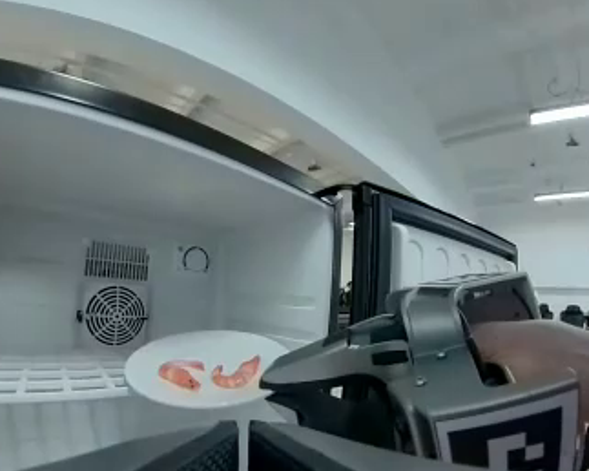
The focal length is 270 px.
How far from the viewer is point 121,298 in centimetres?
31.1

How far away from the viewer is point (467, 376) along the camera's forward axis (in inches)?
4.10

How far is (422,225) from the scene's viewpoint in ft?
1.158

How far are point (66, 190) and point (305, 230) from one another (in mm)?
270

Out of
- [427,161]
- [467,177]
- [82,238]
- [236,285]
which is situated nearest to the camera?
[82,238]

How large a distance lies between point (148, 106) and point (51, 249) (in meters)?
0.232

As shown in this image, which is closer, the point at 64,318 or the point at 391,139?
the point at 64,318

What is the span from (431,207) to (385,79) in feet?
9.445

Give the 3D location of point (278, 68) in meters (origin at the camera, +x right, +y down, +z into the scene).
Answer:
(-0.067, -1.002, 1.574)

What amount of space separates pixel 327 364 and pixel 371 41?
319.8cm

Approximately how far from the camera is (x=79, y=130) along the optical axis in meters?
0.151

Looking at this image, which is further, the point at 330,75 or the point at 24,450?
the point at 330,75

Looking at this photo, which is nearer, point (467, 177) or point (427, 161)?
point (427, 161)

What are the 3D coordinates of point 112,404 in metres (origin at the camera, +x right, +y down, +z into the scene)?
(-0.244, 0.227, 0.276)

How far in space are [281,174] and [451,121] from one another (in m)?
4.224

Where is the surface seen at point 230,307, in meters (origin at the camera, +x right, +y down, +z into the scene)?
(-0.098, 0.112, 0.410)

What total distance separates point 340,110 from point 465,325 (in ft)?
6.952

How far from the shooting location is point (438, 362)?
117 millimetres

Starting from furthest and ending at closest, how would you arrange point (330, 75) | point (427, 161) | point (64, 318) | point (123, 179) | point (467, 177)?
point (467, 177), point (427, 161), point (330, 75), point (64, 318), point (123, 179)

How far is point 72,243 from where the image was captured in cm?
27.7

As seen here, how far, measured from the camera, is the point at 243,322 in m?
0.387

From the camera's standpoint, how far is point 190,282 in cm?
39.9

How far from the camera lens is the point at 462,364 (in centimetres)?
11.2
